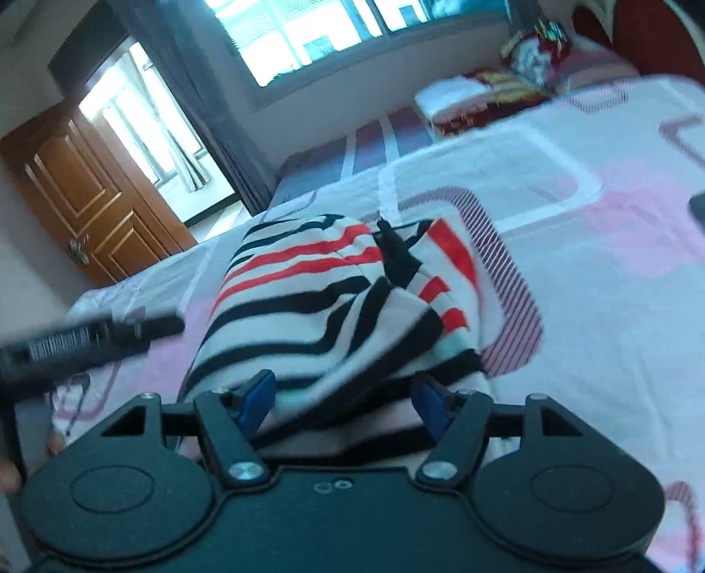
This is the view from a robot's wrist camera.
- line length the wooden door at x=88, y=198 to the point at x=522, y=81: 8.3 ft
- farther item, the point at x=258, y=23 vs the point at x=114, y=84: The point at x=114, y=84
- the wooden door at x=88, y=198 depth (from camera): 5.2 ft
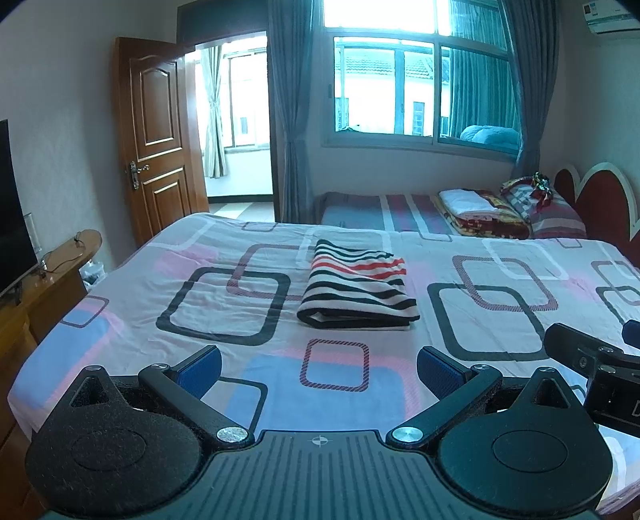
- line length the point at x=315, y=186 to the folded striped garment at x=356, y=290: 5.9 ft
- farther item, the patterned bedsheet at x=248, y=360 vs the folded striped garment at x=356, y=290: The folded striped garment
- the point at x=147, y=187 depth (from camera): 5.8 ft
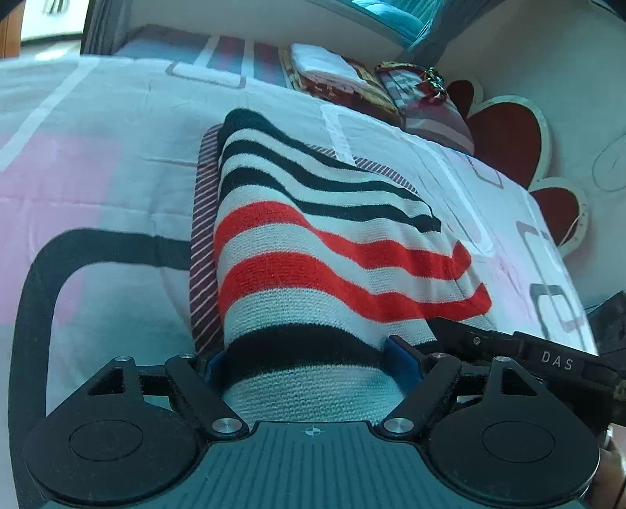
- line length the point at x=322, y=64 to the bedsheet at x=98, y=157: 3.9 ft
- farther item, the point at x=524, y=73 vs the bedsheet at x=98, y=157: The point at x=524, y=73
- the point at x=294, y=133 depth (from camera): 1.0 ft
